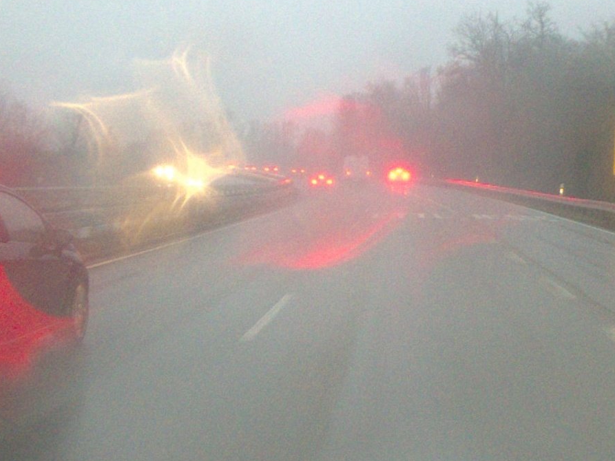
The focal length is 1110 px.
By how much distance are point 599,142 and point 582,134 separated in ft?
2.40

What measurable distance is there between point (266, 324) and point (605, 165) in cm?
3322

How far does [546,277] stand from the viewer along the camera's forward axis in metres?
43.2

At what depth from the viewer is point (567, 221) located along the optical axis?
43125mm

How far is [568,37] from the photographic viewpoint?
42.6m

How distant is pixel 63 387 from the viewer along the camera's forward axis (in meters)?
8.48

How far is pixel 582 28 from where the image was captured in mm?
42523

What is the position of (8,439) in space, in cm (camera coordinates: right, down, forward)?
(-172, 115, 676)

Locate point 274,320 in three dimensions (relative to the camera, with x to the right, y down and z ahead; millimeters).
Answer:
(-348, 923, 12171)

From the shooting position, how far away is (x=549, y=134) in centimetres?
4319

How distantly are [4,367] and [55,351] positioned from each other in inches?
21.6

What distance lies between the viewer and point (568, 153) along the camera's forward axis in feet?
141

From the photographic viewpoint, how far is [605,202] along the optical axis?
42.8 meters

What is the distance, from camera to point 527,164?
142ft

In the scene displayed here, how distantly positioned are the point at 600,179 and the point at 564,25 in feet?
19.6

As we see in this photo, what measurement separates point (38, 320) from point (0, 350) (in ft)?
2.84

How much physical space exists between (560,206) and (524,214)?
4.78 feet

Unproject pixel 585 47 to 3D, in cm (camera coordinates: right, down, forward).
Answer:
(1093, -687, 4282)
